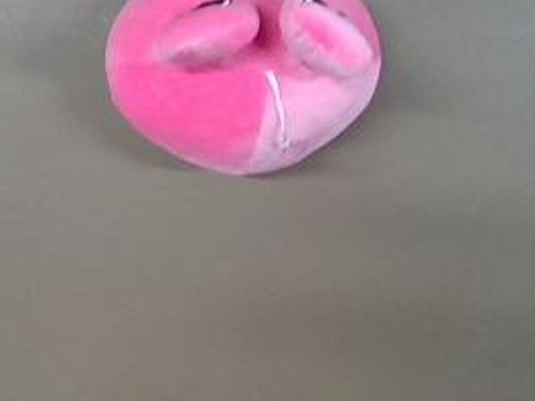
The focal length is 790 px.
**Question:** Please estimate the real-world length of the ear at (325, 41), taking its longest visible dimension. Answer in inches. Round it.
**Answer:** 2 inches

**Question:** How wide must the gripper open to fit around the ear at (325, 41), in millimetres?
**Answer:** 32 millimetres

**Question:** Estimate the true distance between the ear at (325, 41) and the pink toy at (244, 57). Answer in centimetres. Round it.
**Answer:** 5 centimetres

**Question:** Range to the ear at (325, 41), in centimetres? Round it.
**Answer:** 43 centimetres

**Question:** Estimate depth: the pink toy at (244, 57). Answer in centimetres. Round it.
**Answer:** 47 centimetres

